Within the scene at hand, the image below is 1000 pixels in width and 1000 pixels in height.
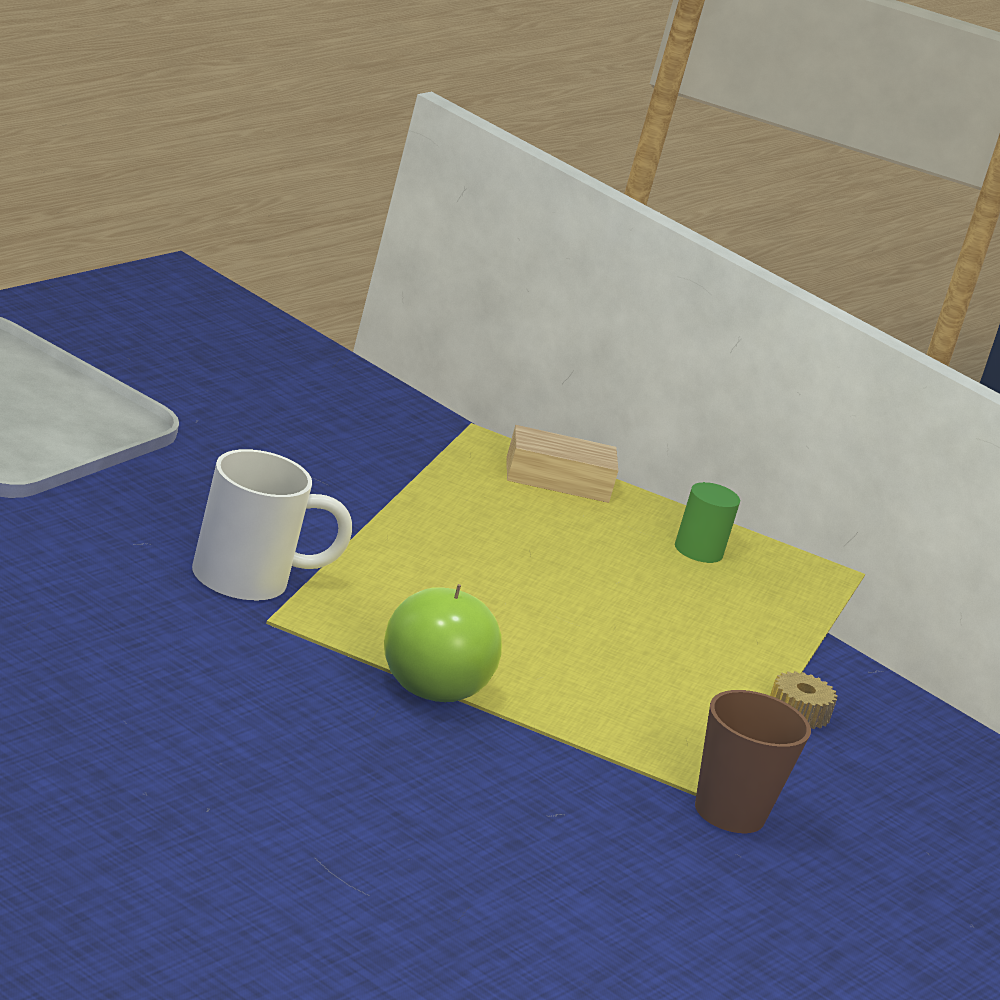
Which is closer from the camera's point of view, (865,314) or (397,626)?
(397,626)

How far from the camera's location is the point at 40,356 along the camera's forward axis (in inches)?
107.02

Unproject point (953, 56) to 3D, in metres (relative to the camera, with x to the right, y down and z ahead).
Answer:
(0.495, -0.484, 3.792)

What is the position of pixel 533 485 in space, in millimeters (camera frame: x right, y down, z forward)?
(26, -11, 2729)

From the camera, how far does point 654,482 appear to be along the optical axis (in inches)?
121.41

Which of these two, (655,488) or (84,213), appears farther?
(84,213)

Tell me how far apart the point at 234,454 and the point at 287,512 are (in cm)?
6.6

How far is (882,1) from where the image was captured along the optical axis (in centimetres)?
378.8

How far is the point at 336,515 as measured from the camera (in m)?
2.461

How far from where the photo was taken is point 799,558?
8.965 feet

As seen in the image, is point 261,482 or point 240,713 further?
point 261,482

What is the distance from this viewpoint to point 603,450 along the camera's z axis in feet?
9.020

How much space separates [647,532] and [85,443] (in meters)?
0.443

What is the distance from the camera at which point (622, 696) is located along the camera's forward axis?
2.462m

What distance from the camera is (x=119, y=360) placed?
9.036 ft

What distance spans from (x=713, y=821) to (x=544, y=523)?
0.412 meters

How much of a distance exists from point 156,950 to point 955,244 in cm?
381.6

